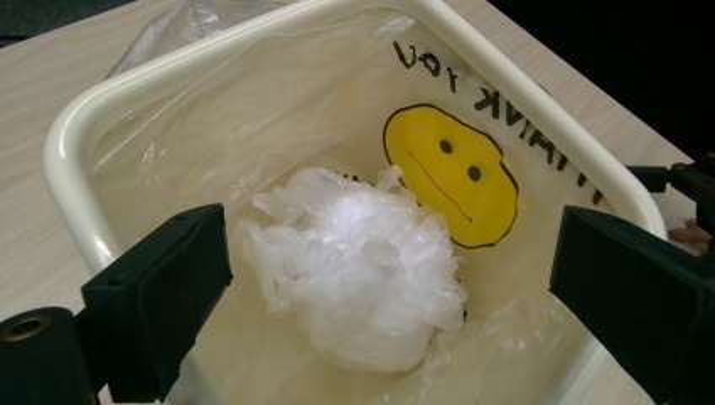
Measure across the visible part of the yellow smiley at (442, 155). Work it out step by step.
Physical size: about 8.3 cm
Endpoints: (403, 109), (508, 230)
Size in pixels = sqrt((508 - 403)^2 + (230 - 109)^2) = 160 px
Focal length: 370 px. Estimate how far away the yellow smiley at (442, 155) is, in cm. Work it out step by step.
Distance from the camera = focal length * physical size / size in pixels = 370 * 8.3 / 160 = 19.2 cm
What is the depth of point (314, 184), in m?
0.188
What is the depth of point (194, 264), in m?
0.077
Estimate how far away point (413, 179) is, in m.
0.216
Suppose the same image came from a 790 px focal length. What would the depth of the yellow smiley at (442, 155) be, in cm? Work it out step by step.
Distance from the camera = focal length * physical size / size in pixels = 790 * 8.3 / 160 = 41.0 cm
